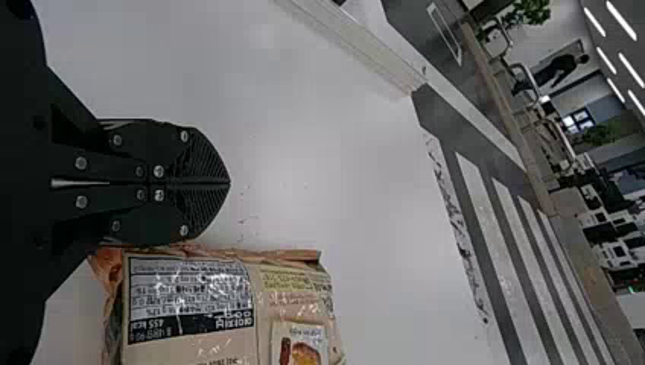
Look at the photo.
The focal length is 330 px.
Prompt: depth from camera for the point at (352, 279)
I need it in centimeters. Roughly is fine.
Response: 32 cm.

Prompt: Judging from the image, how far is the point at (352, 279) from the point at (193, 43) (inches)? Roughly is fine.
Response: 10 in.

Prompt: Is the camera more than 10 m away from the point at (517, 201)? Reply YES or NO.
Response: NO.

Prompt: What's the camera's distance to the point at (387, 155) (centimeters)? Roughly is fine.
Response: 48 cm.

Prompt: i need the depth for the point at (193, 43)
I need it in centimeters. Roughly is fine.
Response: 30 cm.

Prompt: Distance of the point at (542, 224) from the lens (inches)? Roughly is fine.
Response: 194 in.

